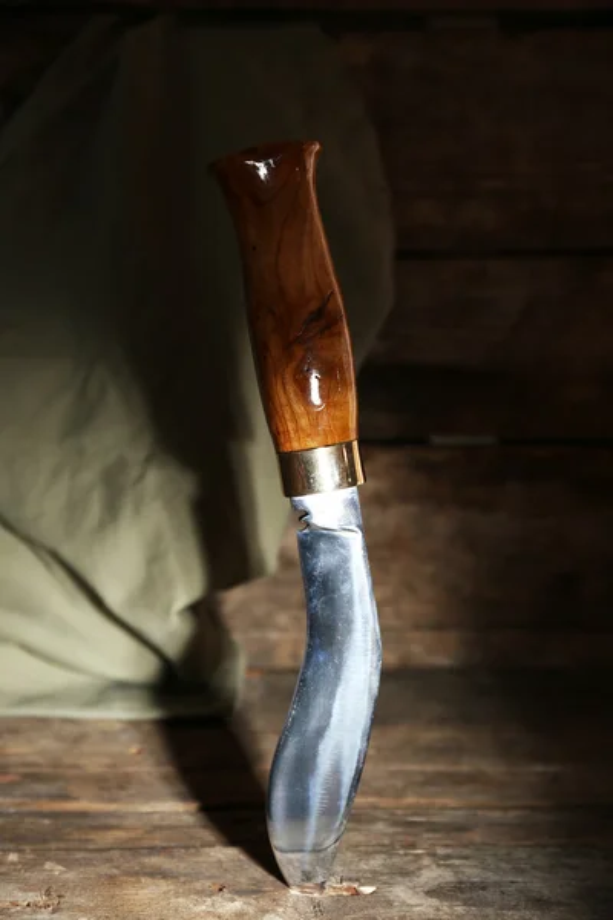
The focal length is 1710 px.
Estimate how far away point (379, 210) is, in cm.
79.5
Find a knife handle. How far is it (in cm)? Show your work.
Position in the image: (296, 313)
Edge pixels: (265, 144), (324, 491)
Span in the image = sqrt((324 - 265)^2 + (491 - 144)^2) = 352 px
Real span ≈ 12.6 cm
Distance from the camera = focal length * real span / span in the image = 1710 * 12.6 / 352 = 61.2 cm
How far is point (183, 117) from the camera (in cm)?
77.0
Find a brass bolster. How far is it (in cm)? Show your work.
Position in the image: (321, 469)
Edge pixels: (281, 476), (360, 463)
Span in the image = sqrt((360 - 281)^2 + (476 - 463)^2) = 80 px
Real span ≈ 2.9 cm
Distance from the camera = focal length * real span / span in the image = 1710 * 2.9 / 80 = 62.0 cm
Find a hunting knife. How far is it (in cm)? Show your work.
Position in the image: (317, 497)
Edge pixels: (287, 147), (324, 890)
Span in the image = sqrt((324 - 287)^2 + (890 - 147)^2) = 744 px
Real span ≈ 26.9 cm
Distance from the camera = focal length * real span / span in the image = 1710 * 26.9 / 744 = 61.8 cm
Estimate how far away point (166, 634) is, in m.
0.79
